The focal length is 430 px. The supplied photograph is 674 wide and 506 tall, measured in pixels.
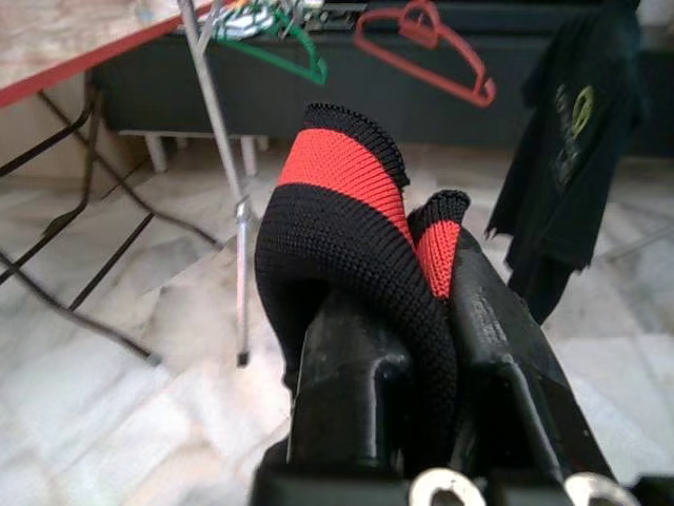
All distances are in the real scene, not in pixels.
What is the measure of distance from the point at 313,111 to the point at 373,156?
15 millimetres

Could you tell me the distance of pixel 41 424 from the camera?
3.045ft

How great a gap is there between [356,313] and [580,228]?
0.81 m

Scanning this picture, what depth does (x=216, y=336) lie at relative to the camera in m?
1.11

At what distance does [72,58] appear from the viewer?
1.927 feet

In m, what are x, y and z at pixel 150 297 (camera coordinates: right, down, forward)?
(-0.538, 0.143, 1.226)

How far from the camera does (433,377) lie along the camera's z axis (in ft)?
0.20

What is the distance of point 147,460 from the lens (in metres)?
0.87

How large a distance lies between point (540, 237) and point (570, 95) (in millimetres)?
265

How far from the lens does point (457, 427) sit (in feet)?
0.20

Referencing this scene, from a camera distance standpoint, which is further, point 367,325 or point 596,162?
point 596,162

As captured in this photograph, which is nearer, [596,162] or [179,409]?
[596,162]

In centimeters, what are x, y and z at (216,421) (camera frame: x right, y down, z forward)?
(-26.3, 37.8, 93.0)

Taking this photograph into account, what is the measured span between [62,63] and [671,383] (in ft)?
4.42

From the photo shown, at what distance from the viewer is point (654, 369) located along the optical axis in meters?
1.02

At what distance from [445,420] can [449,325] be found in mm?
14

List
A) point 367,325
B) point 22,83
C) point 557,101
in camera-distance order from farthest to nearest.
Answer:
point 557,101, point 22,83, point 367,325

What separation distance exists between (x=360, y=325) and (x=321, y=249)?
0.039 ft

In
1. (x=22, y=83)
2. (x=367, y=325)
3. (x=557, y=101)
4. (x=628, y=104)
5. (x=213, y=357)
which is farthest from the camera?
(x=213, y=357)

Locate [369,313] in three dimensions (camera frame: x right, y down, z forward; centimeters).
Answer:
(0.5, 0.9, 6.0)

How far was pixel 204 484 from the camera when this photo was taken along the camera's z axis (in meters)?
0.83

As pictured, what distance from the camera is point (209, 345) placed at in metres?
1.09

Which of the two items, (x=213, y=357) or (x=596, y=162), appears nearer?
(x=596, y=162)
